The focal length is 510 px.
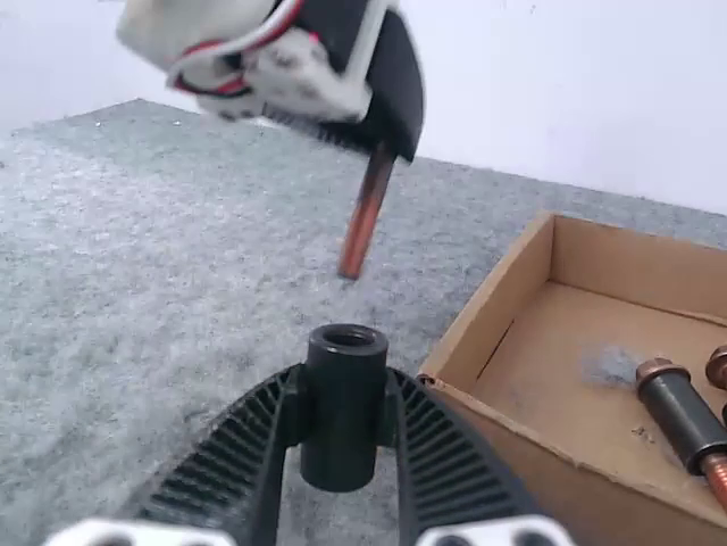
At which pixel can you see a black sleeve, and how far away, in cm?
(344,416), 11.1 cm

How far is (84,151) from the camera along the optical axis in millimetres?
479

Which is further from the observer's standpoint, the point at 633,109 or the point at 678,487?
the point at 633,109

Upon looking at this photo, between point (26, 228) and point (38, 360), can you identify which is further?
point (26, 228)

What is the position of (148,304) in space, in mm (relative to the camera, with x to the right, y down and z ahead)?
(-111, 19, 272)

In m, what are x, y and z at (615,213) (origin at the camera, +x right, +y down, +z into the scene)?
(0.175, -0.038, 0.352)

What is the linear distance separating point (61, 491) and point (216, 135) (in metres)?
0.385

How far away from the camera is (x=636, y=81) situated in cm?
35.3

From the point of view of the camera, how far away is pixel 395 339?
0.791ft

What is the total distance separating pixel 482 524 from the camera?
7.6 centimetres

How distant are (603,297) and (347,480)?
197 millimetres

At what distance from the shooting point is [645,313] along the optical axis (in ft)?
0.815

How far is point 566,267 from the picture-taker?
268mm

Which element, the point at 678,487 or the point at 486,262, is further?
the point at 486,262

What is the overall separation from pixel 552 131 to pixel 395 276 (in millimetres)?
201

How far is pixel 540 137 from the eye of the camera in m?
0.403

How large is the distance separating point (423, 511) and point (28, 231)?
359 mm

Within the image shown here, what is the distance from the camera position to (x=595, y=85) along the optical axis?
367 mm
